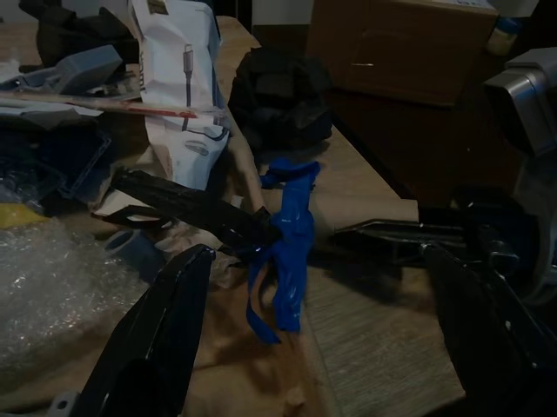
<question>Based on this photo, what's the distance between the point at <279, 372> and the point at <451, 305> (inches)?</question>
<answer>4.3in</answer>
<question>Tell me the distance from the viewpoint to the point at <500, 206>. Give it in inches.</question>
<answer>7.4in</answer>
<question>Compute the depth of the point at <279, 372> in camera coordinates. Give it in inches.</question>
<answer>6.8in</answer>
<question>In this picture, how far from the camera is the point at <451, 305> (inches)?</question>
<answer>3.5in</answer>
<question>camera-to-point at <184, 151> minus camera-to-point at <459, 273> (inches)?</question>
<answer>4.3in</answer>
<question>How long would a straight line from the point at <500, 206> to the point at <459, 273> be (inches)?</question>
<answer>4.9in</answer>
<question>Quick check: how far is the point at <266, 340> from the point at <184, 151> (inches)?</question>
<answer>4.3in</answer>
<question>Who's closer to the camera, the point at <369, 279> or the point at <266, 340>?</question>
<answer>The point at <266, 340></answer>
